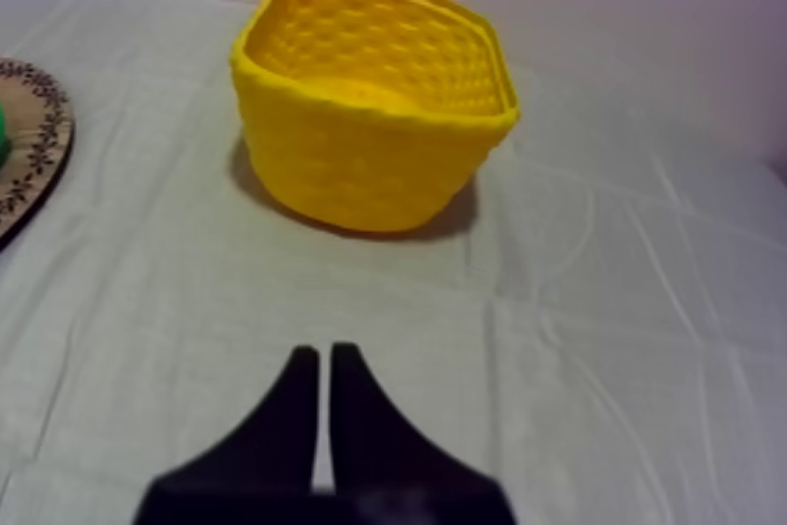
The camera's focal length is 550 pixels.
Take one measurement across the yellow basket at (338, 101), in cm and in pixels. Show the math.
Real span ≈ 16.6 cm
Edge pixels: (242, 115), (518, 115)
Span in the image = 518 - 242 = 276 px
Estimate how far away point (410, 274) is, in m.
0.352
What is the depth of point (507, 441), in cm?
28.5
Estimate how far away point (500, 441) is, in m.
0.284
